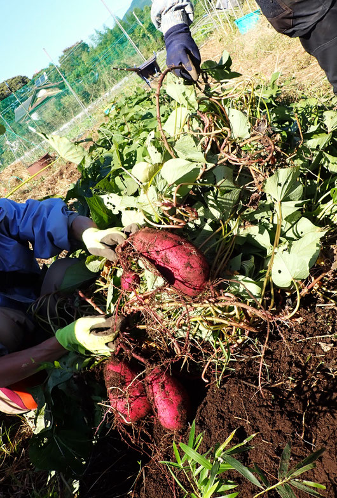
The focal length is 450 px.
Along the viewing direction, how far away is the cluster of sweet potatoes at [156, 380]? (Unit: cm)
Roughly 86.2 cm.
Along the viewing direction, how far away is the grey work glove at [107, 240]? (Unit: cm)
Roughly 94.8 cm.
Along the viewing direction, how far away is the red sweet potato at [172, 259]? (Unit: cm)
Roughly 79.3 cm.
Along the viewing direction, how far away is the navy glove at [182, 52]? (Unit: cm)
Roughly 115.8 cm.
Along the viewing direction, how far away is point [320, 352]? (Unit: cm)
Roughly 80.7 cm.
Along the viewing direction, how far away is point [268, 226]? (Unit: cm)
Roughly 89.7 cm.
